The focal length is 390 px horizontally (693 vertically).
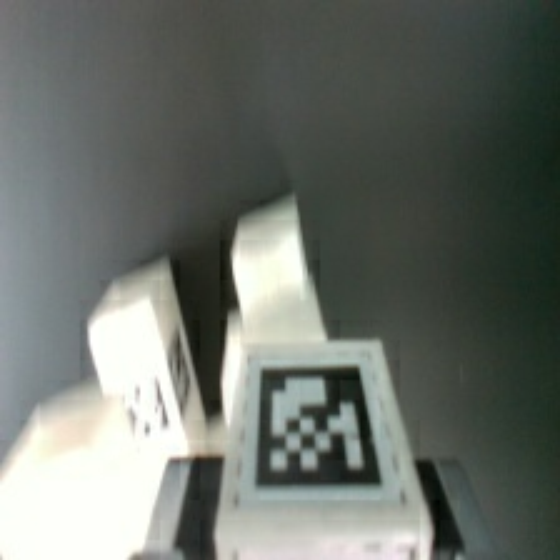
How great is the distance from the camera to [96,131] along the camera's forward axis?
18.8 cm

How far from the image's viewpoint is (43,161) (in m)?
0.190

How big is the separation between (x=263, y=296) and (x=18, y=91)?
126mm

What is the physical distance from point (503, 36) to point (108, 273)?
0.680 feet

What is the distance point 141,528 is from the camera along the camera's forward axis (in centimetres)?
13.5

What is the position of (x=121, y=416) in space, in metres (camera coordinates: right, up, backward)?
(-0.055, -0.027, -0.134)

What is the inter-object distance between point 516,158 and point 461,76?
0.133 feet

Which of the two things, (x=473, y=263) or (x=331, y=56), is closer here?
(x=331, y=56)

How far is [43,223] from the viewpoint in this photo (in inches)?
7.71

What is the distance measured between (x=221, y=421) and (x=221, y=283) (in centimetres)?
4.7

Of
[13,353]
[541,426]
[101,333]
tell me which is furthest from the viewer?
[541,426]

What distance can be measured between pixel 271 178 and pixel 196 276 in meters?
0.049

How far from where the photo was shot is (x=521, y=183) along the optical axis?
208 mm

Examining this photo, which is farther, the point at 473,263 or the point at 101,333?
the point at 473,263

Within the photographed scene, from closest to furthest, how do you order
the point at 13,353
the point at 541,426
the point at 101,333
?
the point at 101,333, the point at 13,353, the point at 541,426

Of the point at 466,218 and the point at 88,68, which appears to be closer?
the point at 88,68

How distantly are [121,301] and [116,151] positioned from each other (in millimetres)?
41

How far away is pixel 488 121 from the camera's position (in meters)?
0.200

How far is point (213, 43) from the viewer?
18.4 cm

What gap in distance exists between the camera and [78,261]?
20.1 cm

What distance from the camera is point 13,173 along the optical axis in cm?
19.0

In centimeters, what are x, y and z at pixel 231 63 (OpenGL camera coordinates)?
(-2.5, 5.6, -18.6)

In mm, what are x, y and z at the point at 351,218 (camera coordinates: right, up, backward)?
(35, 17, -206)
